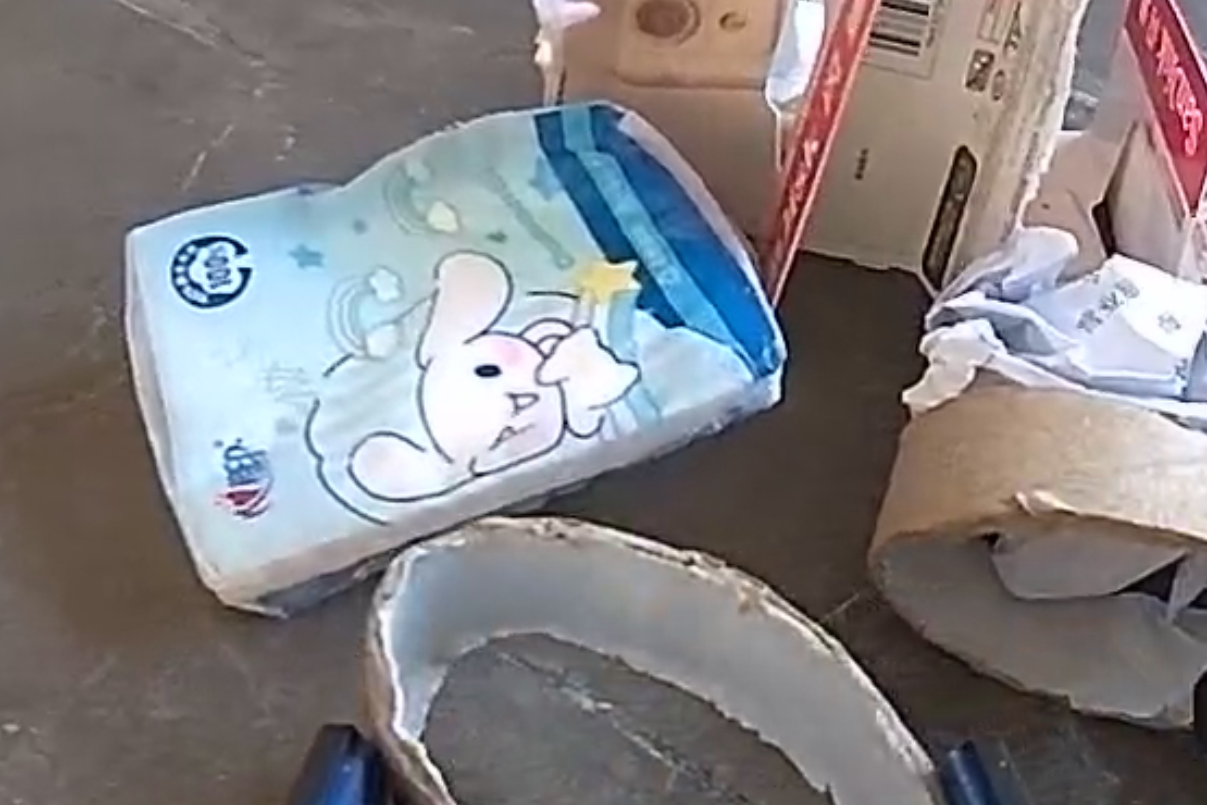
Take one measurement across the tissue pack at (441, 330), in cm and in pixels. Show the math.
Physical size ≈ 7.8 cm
Edges: (148, 444), (726, 220)
Size in the image = √((726 - 148)² + (444 - 220)²) = 620 px
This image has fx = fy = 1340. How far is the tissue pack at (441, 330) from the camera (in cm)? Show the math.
Depth = focal length · physical size / size in the image = 1340 · 7.8 / 620 = 16.9 cm
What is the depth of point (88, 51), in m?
0.232
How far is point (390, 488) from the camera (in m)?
0.148
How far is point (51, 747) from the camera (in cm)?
13.6
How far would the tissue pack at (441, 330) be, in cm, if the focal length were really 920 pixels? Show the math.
Depth = focal length · physical size / size in the image = 920 · 7.8 / 620 = 11.6 cm
